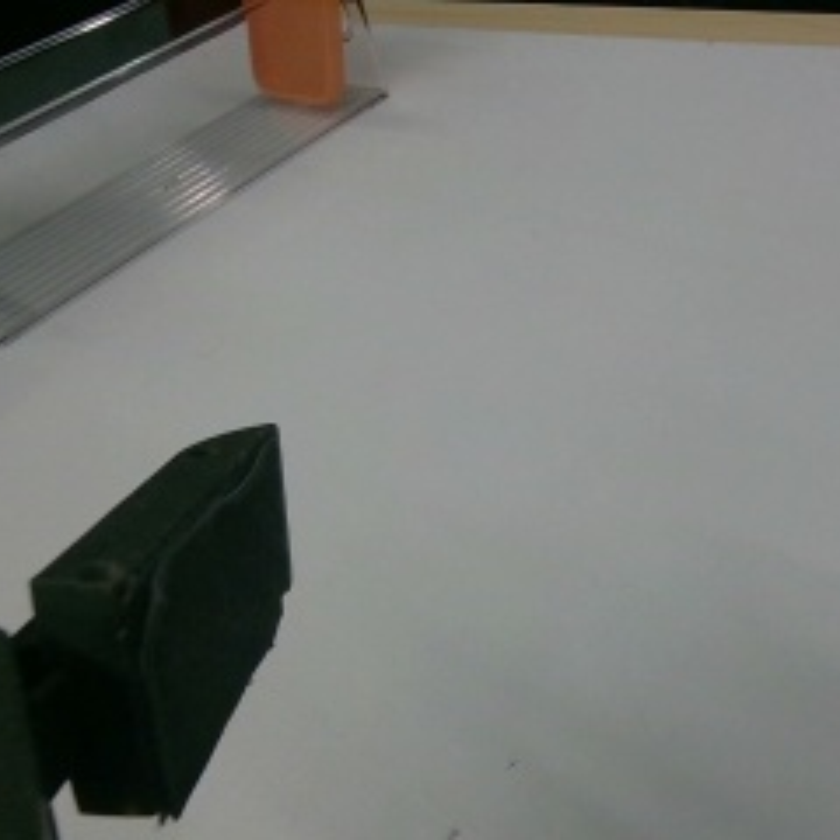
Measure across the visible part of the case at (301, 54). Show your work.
Physical size: about 5.3 cm
Endpoints: (250, 54), (344, 54)
Apparent size = 344 - 250 = 94 px
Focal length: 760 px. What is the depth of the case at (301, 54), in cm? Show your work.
Distance from the camera = focal length * physical size / apparent size = 760 * 5.3 / 94 = 42.9 cm
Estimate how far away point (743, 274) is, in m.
0.262
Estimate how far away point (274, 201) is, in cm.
36.7
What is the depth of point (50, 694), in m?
0.062
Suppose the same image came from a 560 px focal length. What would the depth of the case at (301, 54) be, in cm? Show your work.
Distance from the camera = focal length * physical size / apparent size = 560 * 5.3 / 94 = 31.6 cm
